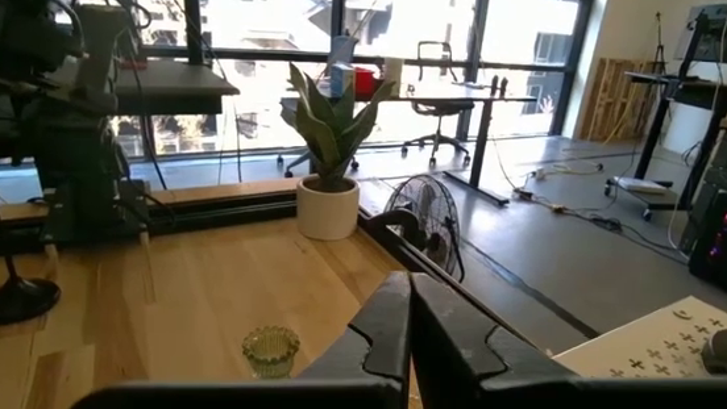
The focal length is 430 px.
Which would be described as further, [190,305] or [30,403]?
[190,305]

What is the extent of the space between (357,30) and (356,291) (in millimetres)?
3690

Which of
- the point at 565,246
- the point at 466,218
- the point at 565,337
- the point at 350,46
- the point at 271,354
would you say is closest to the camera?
the point at 271,354

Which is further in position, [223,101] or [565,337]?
[565,337]

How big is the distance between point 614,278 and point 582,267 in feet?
0.547

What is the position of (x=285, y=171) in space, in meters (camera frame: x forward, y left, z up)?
(3.393, 0.616, 0.258)

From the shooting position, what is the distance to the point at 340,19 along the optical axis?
357.4cm

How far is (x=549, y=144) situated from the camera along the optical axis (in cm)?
495.7

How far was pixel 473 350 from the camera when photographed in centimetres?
6.5

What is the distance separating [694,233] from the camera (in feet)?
8.394

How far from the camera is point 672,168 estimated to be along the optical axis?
383.2cm

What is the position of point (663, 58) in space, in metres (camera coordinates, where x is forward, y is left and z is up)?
(5.282, -3.790, 1.850)

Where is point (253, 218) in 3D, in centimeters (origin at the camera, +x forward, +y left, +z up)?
(68.0, 17.4, -2.3)

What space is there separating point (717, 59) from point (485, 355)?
3.684 m

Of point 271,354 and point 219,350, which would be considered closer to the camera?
point 271,354

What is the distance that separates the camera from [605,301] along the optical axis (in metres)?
2.074

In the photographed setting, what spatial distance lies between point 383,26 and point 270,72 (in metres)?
1.160

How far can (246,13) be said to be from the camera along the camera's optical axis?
3.380 m

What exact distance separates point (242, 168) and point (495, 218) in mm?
1952

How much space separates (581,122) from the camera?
519.2cm

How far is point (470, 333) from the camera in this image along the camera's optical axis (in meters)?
0.071

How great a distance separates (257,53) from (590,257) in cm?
288.1

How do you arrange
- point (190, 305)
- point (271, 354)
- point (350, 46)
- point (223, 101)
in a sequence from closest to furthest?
point (271, 354), point (190, 305), point (223, 101), point (350, 46)
